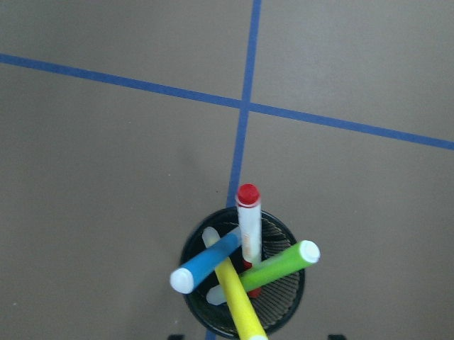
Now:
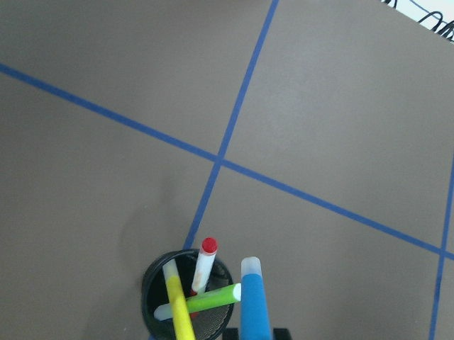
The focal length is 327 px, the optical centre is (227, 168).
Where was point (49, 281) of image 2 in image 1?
[139, 223]
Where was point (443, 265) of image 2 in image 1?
out of view
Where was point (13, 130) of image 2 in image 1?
[74, 44]
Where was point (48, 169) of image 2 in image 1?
[121, 90]
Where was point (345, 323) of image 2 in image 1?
out of view
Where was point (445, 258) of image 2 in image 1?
out of view
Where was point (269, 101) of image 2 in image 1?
out of view
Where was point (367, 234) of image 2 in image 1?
out of view
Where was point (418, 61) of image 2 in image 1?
out of view
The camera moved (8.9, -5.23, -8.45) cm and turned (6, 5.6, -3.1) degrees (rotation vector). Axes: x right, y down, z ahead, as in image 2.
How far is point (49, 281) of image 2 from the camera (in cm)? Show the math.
Match in image 1: (139, 223)
Lens distortion: small
With the camera's turn undone = (139, 223) rotated by (-6, -5.6, 3.1) degrees = (97, 255)
Shift in x = 97 - 49 = 48 px
Pixels from centre = 97 - 227 = -130 px
Depth = (focal length · move right - pixels from centre · move ahead) / shift = (327 · 8.9 - (-130) · (-8.45)) / 48 = (2910.3 - 1098.5) / 48 = 1811.8 / 48 = 37.7 cm
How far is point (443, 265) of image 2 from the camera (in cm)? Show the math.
Match in image 1: out of view, so can't triangulate
Depth by eye ≈ 54.0 cm
